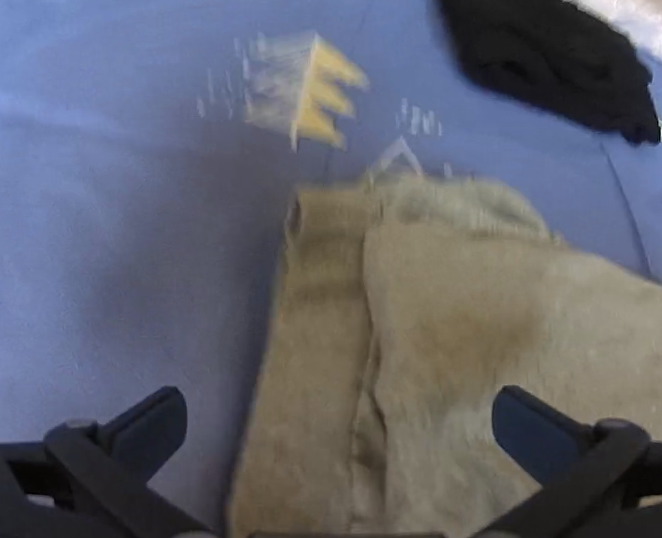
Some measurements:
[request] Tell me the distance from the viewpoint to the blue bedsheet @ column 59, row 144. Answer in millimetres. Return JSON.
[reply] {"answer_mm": 246}
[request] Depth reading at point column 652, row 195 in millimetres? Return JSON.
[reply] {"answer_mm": 426}
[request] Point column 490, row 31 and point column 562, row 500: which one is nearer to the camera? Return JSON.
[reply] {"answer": "point column 562, row 500"}
